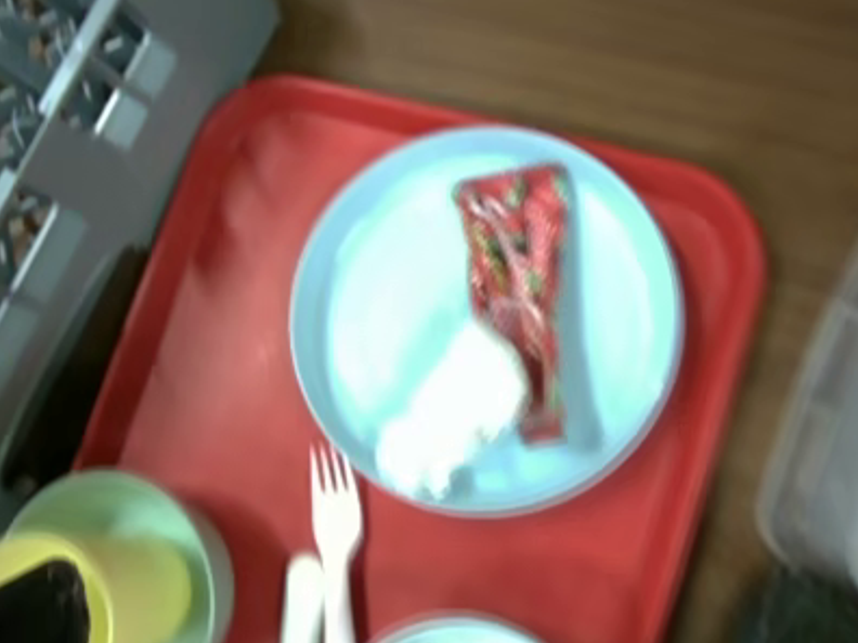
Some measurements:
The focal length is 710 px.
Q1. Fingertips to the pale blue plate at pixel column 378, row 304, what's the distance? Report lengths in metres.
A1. About 0.272m

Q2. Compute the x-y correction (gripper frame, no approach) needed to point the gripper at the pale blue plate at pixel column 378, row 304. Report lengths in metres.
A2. Left: 0.024m; down: 0.063m

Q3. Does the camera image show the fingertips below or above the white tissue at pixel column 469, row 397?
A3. Below

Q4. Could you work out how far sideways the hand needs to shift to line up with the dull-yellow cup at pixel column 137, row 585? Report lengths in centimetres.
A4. Left: 12.2cm

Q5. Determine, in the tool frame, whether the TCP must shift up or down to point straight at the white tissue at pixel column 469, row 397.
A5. Down

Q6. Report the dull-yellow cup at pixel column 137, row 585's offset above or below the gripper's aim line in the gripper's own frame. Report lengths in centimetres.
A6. Down: 14.8cm

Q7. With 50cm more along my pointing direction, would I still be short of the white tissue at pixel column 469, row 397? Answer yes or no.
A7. No

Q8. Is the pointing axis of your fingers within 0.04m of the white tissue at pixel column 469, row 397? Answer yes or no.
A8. No

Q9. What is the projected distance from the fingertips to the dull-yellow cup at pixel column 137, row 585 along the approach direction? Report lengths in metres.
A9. About 0.154m

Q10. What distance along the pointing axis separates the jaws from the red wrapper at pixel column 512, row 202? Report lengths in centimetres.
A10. About 27.1cm

